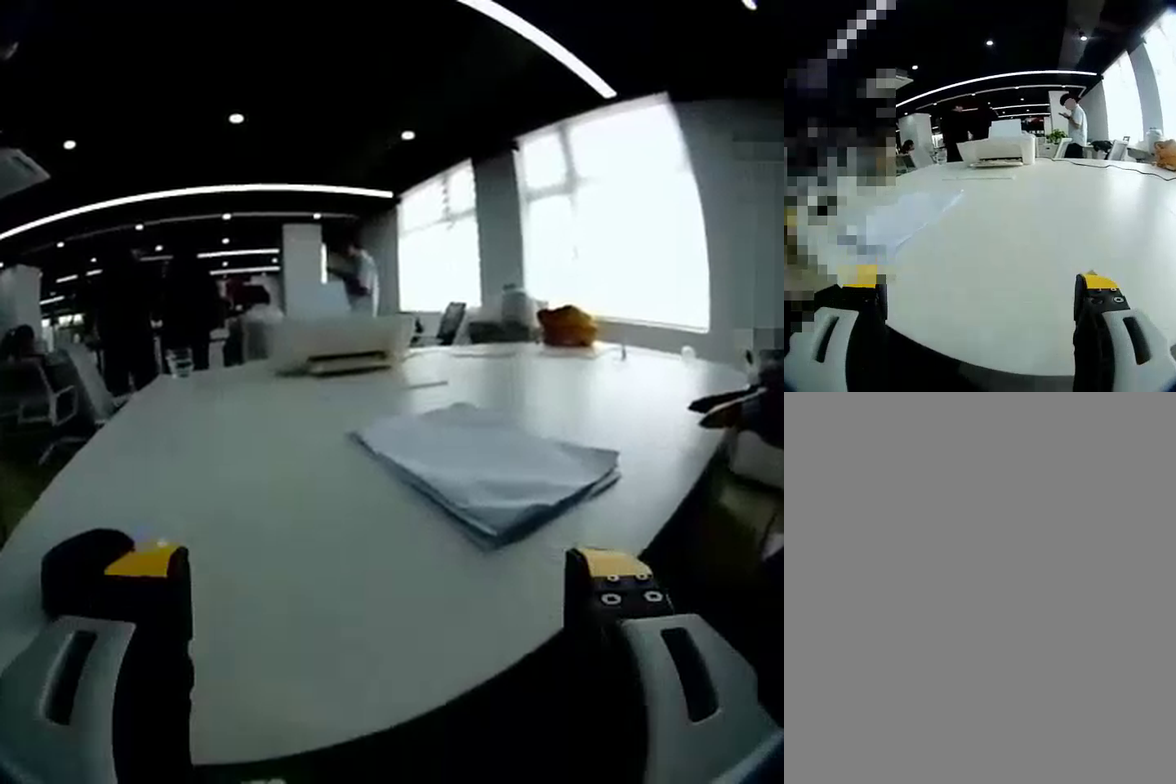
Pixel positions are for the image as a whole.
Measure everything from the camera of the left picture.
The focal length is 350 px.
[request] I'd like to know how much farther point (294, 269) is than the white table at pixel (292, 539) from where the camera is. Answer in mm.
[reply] 5169
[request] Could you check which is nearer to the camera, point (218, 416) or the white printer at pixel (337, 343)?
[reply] point (218, 416)
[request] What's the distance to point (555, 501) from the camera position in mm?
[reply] 259
